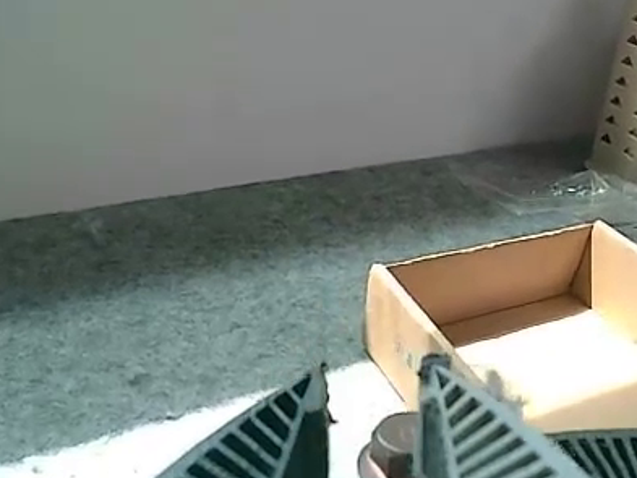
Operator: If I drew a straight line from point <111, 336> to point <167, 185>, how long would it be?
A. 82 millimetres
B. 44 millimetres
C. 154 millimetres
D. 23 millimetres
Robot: C.
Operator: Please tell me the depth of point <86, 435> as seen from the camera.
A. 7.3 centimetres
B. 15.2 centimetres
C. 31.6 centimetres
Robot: C.
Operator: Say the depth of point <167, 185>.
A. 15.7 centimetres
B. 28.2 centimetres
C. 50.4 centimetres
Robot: C.
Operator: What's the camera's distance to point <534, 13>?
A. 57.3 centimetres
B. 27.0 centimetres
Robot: A.
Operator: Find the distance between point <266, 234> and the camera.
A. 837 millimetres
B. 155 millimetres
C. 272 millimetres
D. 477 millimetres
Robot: D.
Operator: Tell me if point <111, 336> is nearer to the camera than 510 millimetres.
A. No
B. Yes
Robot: B.
